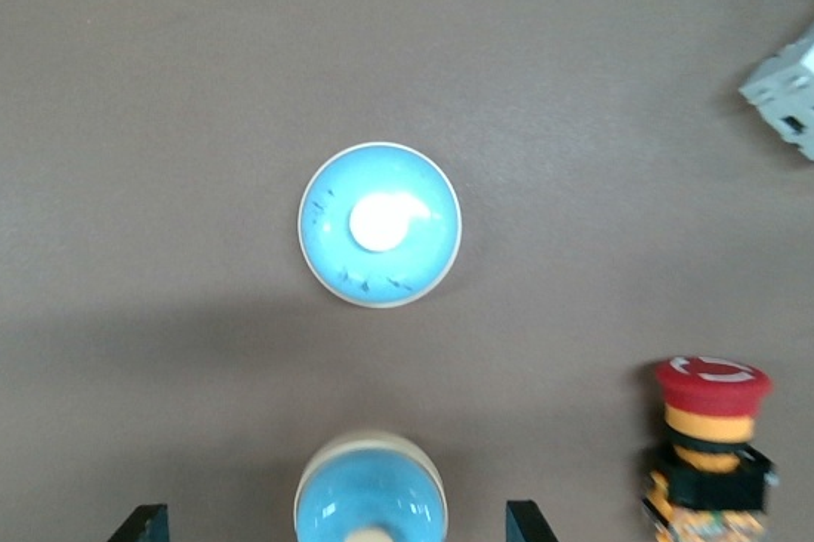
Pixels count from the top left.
Gripper-to-blue bell alignment offset, please. Measure in inches. Format: JSON Positive means left and down. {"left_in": -0.4, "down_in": 0.7}
How far apart are the fingertips and the red push-button, in inches? Format: JSON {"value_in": 5.5}
remaining gripper advance to the blue bell, in inches? Format: JSON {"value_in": 1.3}
